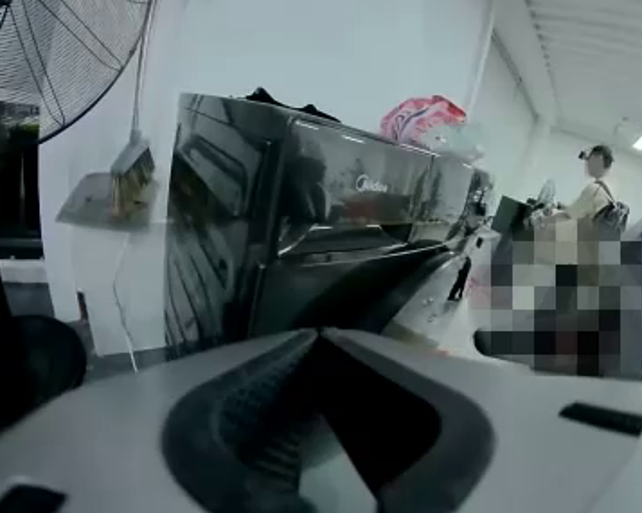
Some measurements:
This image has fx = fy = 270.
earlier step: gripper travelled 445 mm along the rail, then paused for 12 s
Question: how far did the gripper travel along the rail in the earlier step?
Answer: 445 mm

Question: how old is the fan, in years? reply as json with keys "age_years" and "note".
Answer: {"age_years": null, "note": "can't tell the fan's age from a photo"}

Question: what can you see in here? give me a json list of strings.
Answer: ["shiny black midea appliance", "broom", "dustpan", "fan with a wire guard", "pink and white plastic bag", "person wearing a cap and a backpack", "gripper jaws"]

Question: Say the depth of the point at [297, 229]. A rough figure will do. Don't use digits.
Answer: two hundred thirty-nine millimetres

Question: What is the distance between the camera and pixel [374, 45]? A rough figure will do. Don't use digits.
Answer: nine hundred fifty-five millimetres

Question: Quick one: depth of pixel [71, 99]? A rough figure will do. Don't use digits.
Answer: four hundred fifty-two millimetres

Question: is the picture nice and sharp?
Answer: no, it's rather soft and blurry, and one patch on the right is pixelated.

